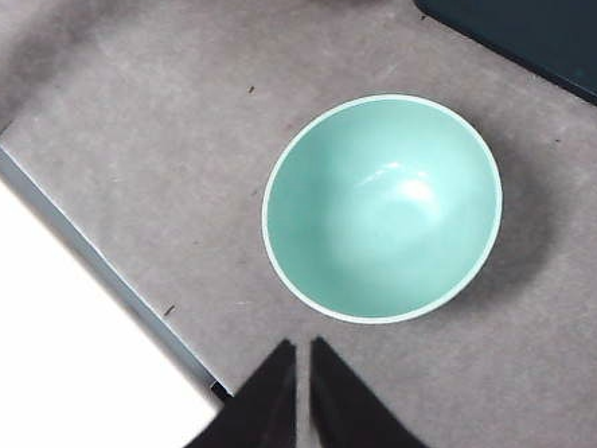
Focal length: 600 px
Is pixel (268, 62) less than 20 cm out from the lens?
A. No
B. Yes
A
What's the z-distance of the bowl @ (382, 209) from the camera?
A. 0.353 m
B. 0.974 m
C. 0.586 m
A
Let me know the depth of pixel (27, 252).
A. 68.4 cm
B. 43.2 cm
B
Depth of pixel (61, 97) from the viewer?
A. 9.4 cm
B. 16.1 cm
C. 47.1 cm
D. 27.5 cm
C
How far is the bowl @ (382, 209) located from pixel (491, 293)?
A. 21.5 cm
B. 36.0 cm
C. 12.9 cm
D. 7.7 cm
D
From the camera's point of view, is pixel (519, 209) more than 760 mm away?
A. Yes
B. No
B
